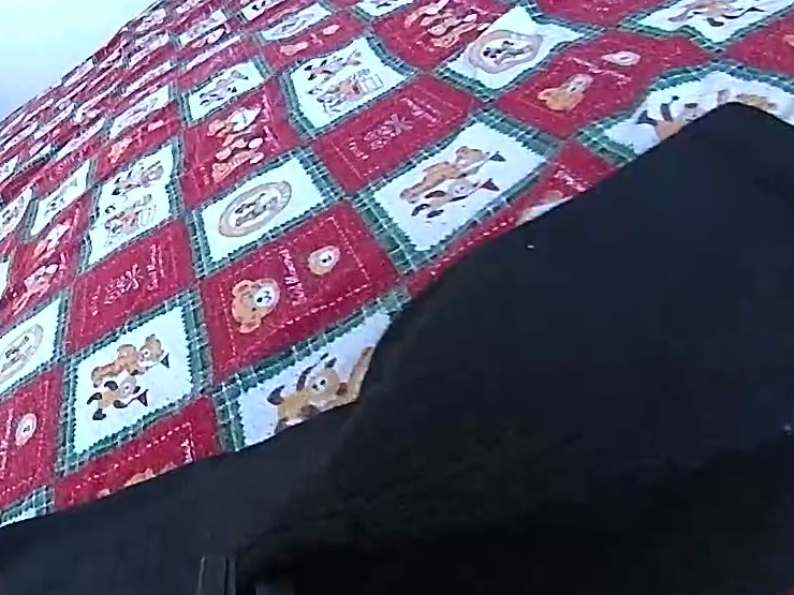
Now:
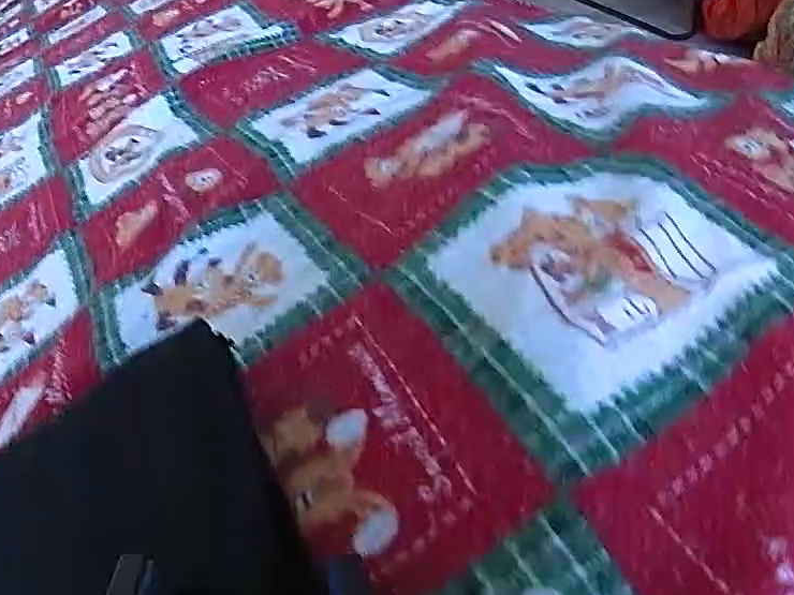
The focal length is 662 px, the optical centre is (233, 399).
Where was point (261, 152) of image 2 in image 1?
[669, 38]
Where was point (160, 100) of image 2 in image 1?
[515, 14]
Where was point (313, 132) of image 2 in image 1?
[713, 22]
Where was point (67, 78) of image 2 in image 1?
[377, 11]
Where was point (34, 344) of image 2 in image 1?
[503, 187]
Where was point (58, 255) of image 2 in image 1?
[479, 127]
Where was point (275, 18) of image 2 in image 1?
out of view
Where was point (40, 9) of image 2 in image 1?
out of view
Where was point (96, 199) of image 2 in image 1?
[496, 85]
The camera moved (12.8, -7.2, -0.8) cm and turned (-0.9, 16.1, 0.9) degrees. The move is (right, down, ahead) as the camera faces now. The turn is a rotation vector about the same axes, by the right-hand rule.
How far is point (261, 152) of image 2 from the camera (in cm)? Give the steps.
Match in image 1: (669, 38)
Lens distortion: too large to triangulate
Depth ≈ 29.4 cm
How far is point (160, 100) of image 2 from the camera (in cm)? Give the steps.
Match in image 1: (515, 14)
Lens distortion: too large to triangulate
Depth ≈ 39.6 cm
